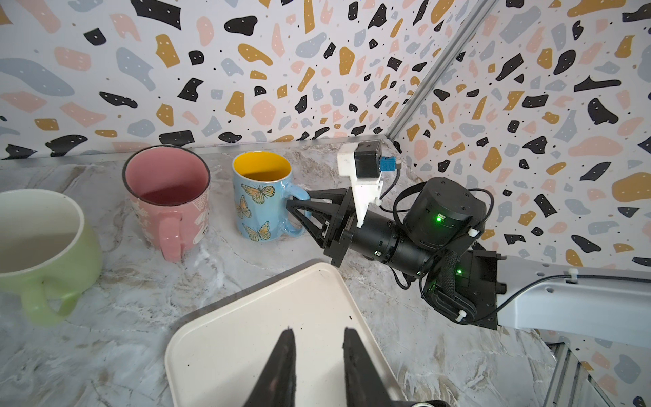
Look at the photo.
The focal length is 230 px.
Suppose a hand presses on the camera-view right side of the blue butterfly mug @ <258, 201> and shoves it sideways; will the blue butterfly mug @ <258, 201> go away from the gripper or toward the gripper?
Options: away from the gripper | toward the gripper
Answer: away from the gripper
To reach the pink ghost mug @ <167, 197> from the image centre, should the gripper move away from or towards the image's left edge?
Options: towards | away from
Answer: towards
